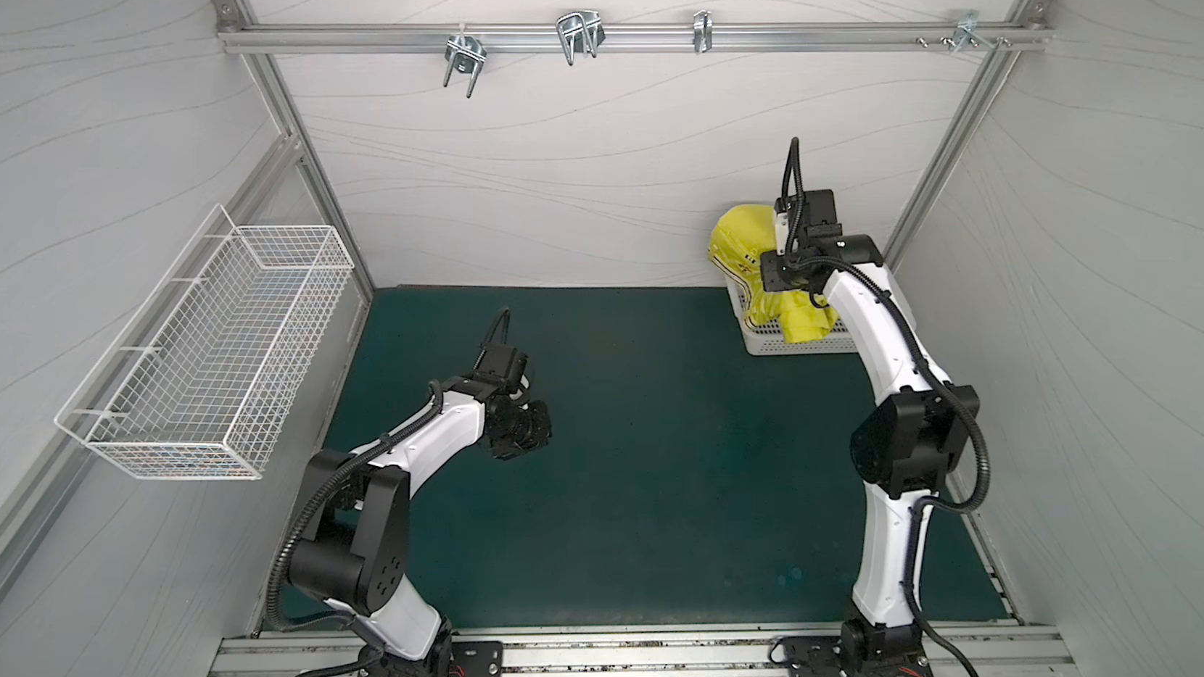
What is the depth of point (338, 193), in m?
1.06
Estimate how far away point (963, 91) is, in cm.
91.6
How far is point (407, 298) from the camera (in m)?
1.25
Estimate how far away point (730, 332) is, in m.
1.08
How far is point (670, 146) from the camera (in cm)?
99.3
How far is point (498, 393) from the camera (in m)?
0.68
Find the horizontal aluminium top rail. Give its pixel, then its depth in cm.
(558, 38), 68.5 cm
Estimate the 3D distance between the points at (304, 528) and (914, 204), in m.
1.16
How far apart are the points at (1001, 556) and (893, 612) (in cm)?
41.6
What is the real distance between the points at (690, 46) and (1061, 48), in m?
0.54
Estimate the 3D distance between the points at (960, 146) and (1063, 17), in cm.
22.6
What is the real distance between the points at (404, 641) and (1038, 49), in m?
1.20
